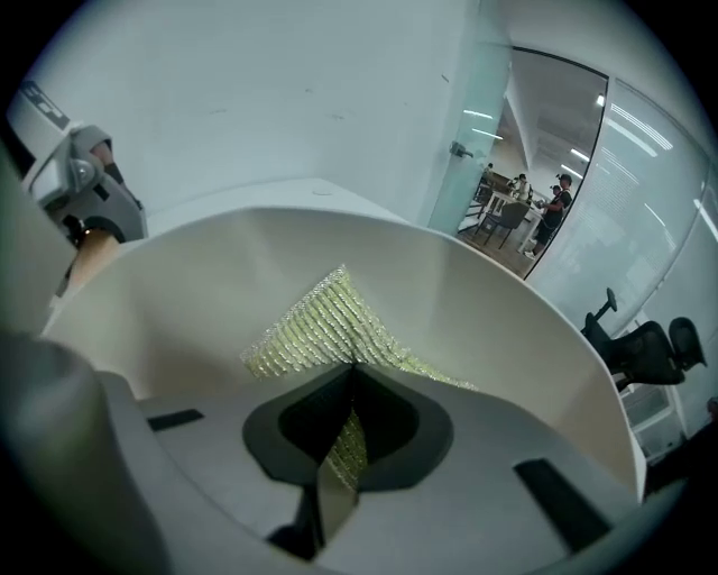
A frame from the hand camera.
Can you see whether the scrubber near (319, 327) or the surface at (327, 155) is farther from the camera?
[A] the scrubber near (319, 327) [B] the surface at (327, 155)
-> [B]
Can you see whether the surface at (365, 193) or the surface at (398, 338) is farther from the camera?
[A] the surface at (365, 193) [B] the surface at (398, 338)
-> [A]
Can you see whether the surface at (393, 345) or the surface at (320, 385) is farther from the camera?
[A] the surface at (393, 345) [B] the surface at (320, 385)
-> [A]
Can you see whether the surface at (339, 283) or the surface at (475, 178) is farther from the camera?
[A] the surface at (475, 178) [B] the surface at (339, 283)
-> [A]
